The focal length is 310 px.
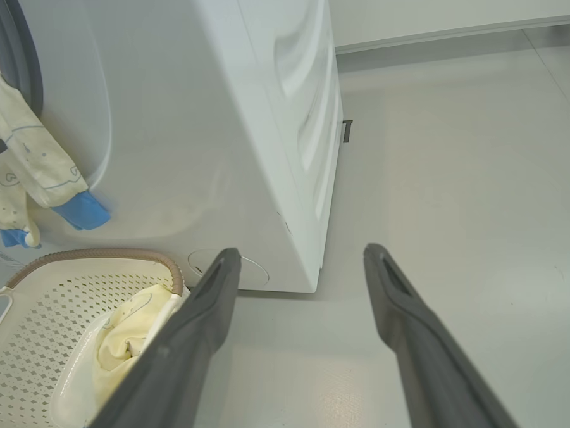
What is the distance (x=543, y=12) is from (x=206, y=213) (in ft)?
2.661

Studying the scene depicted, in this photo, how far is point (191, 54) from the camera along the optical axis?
18.5 centimetres

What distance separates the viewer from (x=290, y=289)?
409 millimetres

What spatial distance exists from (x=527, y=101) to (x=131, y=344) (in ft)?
2.615

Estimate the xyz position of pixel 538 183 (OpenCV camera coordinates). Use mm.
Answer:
(402, -49, 461)

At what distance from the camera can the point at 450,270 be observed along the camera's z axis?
1.347 feet

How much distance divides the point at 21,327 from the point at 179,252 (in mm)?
272

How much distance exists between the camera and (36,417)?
424 mm

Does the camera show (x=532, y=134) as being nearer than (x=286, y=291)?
No

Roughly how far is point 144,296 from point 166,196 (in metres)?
0.179

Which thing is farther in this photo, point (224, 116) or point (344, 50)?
point (344, 50)

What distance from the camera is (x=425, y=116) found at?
0.627 metres

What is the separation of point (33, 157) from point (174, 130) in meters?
0.151

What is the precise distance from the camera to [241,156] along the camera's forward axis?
0.240 m

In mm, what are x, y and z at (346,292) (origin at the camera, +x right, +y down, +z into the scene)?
(87, 110, 428)

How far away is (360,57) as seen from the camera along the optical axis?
32.86 inches

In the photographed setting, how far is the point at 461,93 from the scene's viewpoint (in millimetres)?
649

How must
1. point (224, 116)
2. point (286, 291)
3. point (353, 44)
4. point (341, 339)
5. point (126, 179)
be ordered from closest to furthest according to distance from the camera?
point (224, 116) < point (126, 179) < point (341, 339) < point (286, 291) < point (353, 44)

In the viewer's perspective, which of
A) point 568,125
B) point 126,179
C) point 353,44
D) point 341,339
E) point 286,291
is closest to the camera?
point 126,179

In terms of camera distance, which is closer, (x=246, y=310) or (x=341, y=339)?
(x=341, y=339)

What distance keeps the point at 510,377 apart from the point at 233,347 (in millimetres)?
332

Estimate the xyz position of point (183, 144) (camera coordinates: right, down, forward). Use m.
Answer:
(-0.078, -0.053, 0.243)

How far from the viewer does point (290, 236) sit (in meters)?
0.314
